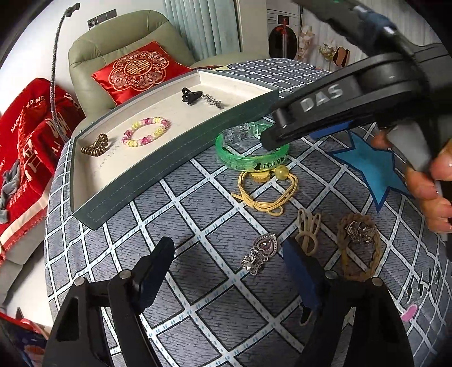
Q: Range to the heart brooch? A rough figure will do.
A: 12 cm
Q: Find the distance between the silver clip and the camera. A rough figure will do.
A: 25 cm
Q: how far apart the silver clip at x=212, y=101 and the grey-green tray at x=158, y=169
A rough figure will do.
A: 16 cm
